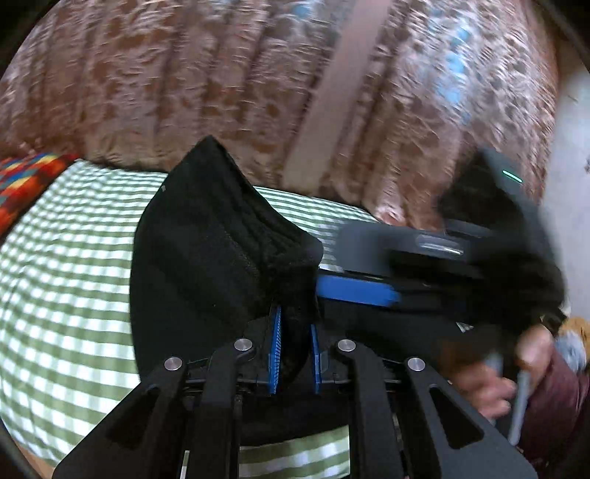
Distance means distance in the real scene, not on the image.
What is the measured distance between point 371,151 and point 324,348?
593 millimetres

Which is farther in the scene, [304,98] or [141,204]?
[304,98]

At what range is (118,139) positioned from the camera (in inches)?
13.97

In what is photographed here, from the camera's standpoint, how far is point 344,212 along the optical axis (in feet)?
2.00

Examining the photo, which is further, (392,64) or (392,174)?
(392,174)

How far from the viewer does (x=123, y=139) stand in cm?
36.1

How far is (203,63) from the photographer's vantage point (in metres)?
0.31

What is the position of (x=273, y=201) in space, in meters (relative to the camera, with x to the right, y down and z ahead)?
(-0.047, -0.104, 0.515)

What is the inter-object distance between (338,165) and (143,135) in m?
0.49

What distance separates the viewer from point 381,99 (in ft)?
1.43

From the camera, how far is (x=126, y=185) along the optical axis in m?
0.38

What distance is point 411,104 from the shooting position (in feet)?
1.43

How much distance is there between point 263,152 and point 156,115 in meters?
0.27

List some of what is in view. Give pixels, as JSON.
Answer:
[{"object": "green-checked bed", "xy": [66, 279]}, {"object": "black pants", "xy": [206, 251]}]

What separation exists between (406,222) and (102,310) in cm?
74.7

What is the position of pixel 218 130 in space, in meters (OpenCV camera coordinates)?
(-0.164, -0.252, 0.429)

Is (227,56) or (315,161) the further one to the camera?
(315,161)

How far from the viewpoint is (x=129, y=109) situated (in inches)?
12.51
